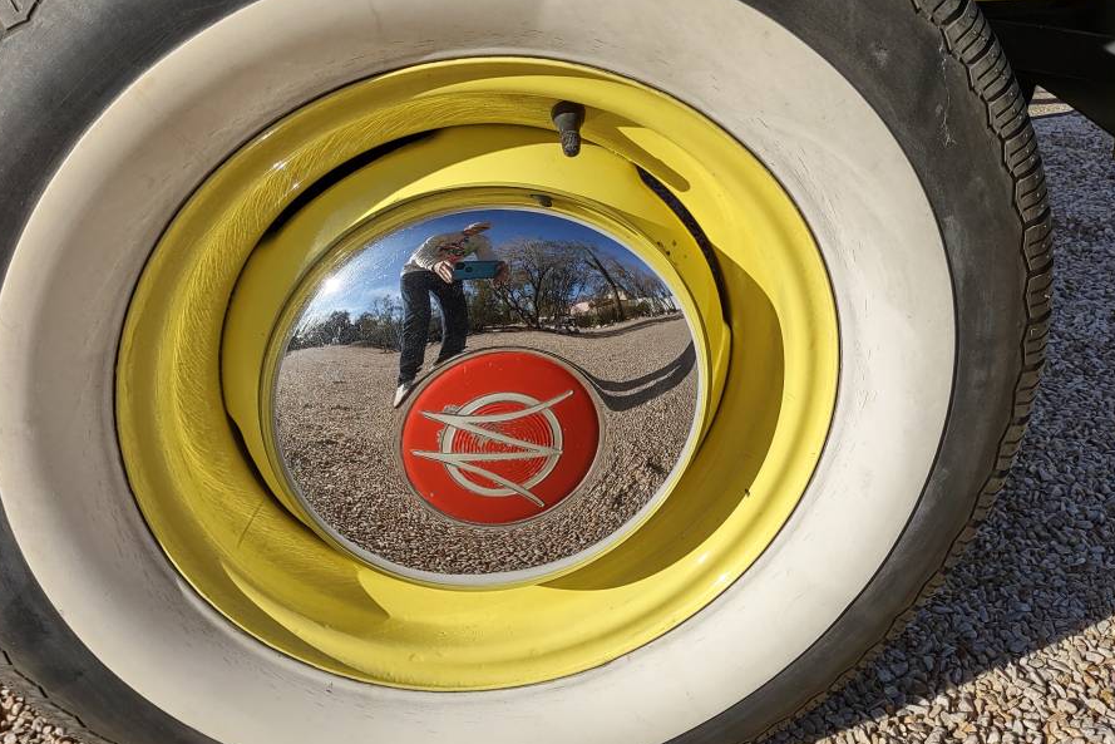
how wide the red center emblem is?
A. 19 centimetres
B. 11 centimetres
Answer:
B
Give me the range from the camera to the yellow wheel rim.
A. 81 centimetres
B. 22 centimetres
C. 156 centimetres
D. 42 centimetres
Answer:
A
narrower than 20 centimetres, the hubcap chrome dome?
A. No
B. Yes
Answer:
A
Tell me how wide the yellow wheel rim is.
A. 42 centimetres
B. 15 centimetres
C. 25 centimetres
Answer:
A
